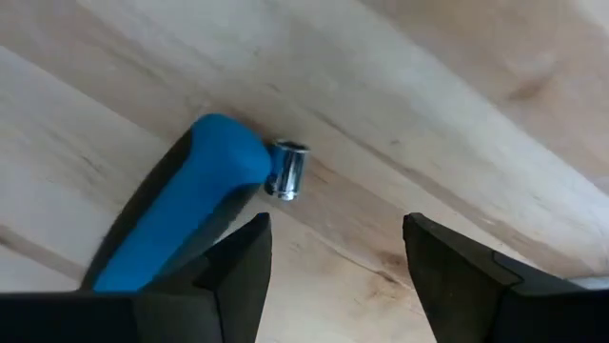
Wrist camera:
Aligning the TCP with the blue handle @ (189, 210) requires a shift to the left.
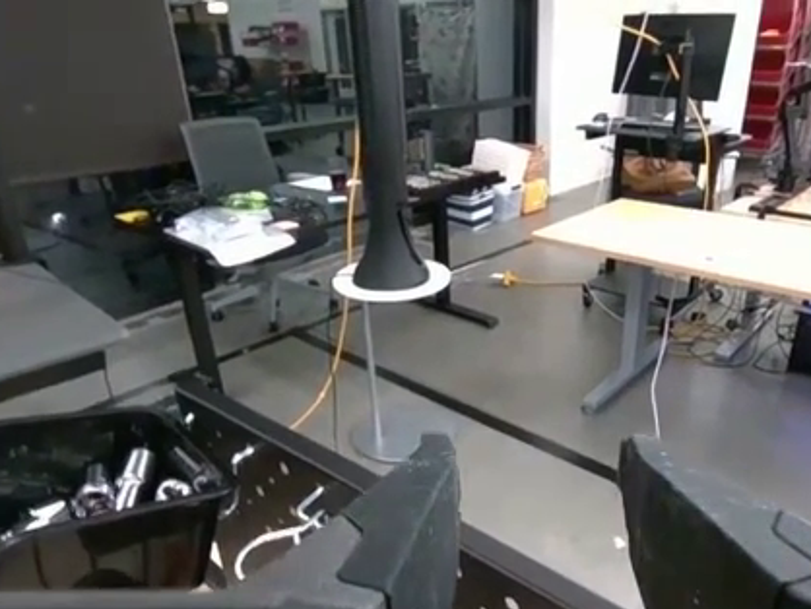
Aligning the TCP with the black bin @ (35, 509) requires a shift to the left.
